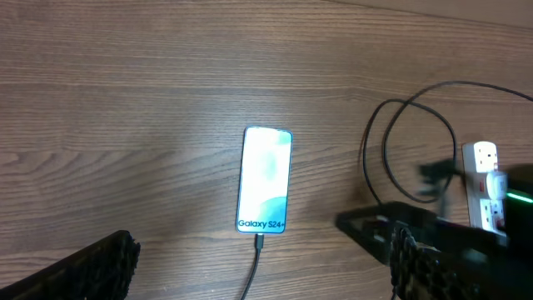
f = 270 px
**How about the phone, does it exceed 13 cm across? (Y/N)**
N

